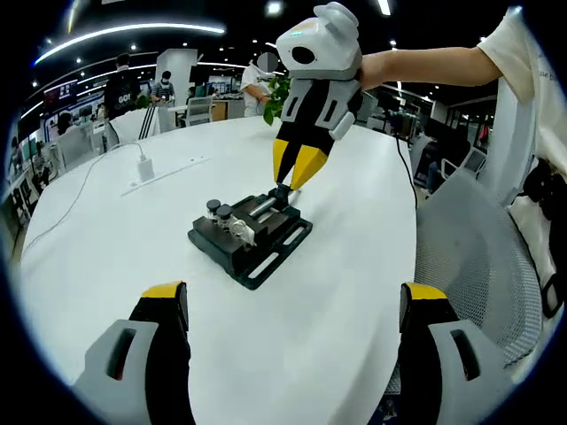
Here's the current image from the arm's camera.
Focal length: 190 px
Checking: how far is the vise at pixel x=250, y=240 from my camera right now? Report lengths in metres.

Depth: 0.217 m.

The surface at x=222, y=162 closer than the surface at x=363, y=289?

no

Give the depth of the surface at x=351, y=242 relative to the camera. Report lengths in metres.

Looks like 0.286 m.

Is the surface at x=345, y=278 in excess of 0.5 m from the lens?

no

